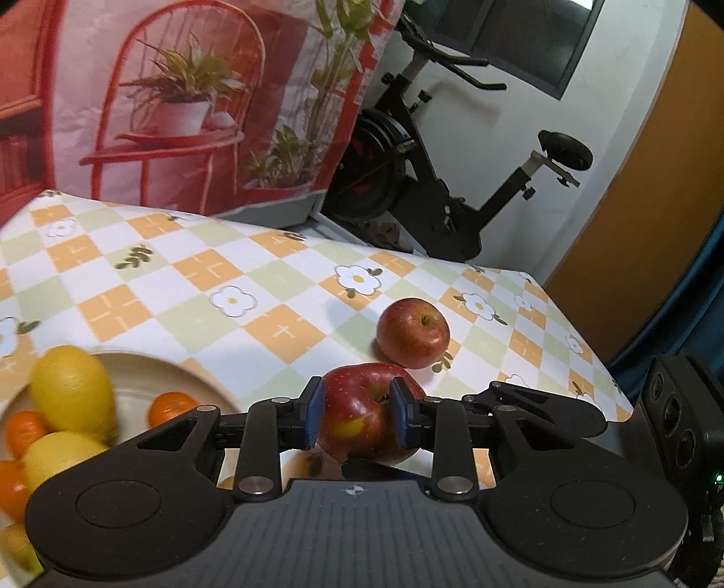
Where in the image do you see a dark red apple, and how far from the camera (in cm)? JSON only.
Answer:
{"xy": [362, 414], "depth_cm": 15.3}

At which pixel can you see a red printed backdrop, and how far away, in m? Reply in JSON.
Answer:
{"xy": [181, 100], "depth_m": 0.570}

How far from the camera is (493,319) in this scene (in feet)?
1.442

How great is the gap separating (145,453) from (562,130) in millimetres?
1520

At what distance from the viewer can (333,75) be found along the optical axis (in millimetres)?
892

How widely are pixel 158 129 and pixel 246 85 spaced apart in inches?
10.05

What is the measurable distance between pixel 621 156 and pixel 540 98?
415 mm

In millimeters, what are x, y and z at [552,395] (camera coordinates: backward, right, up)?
(-195, 134, -61)

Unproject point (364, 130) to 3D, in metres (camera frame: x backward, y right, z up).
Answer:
(-1.204, 0.039, 0.687)

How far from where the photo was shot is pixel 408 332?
0.913 feet

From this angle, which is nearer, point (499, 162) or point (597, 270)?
point (597, 270)

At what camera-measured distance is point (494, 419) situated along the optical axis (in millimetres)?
90

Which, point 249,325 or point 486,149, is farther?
point 486,149

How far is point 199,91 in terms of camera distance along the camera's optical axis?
0.592 meters

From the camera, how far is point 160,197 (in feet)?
2.298

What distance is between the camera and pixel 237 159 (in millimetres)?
836

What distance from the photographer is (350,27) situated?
0.779 metres

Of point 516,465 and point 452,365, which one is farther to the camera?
point 452,365

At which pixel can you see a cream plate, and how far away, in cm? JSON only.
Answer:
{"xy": [150, 371], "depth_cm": 19.3}

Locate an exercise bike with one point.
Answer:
(435,181)

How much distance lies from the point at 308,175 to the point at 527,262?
0.990m
